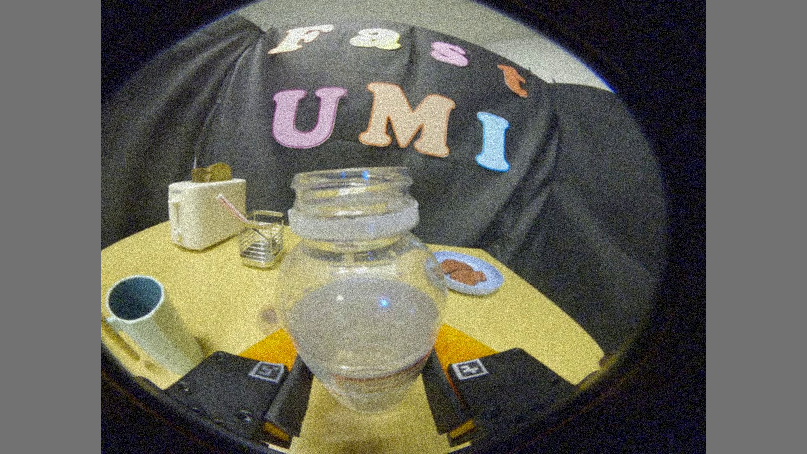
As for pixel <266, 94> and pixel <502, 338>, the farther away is pixel <266, 94>.
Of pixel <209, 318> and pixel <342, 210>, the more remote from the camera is pixel <209, 318>.
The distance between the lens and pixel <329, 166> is 659 mm.
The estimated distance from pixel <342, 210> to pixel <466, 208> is 744 mm.
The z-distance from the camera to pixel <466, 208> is 756 mm.
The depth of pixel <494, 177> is 748 mm.
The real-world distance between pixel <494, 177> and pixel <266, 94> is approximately 1010 mm.
